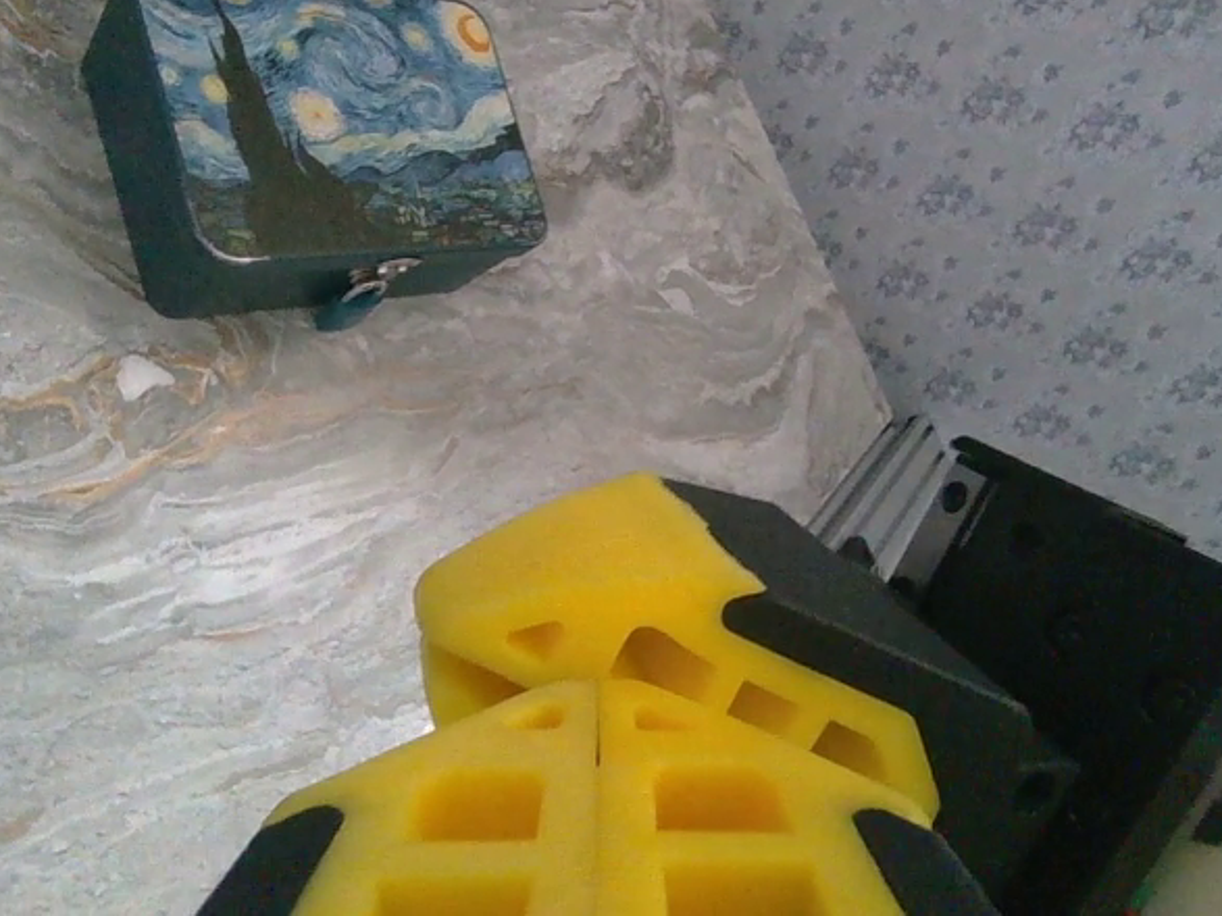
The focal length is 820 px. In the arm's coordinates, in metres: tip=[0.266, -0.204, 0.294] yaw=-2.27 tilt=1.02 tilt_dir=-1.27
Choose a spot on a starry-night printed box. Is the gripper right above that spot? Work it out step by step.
Starry-night printed box: at (309, 130)
Spot straight below the gripper: (89, 719)
Error right in the image: about 0.024 m
Error up in the image: about 0.224 m
Image right, in the arm's axes = (cos(yaw), sin(yaw)) = (cos(-2.27), sin(-2.27)) = (-0.644, -0.765)
Image up, in the arm's axes = (-sin(yaw), cos(yaw)) = (0.765, -0.644)
Move = error right * image right + error up * image up = 0.024 * (-0.644, -0.765) + 0.224 * (0.765, -0.644) = (0.156, -0.163) m
New position = tip + move = (0.266, -0.204) + (0.156, -0.163) = (0.422, -0.367) m
Length of the move = sqrt(0.156^2 + (-0.163)^2) = 0.226 m
Lined up (within 0.02 m)? 0.226 >= 0.02, so no
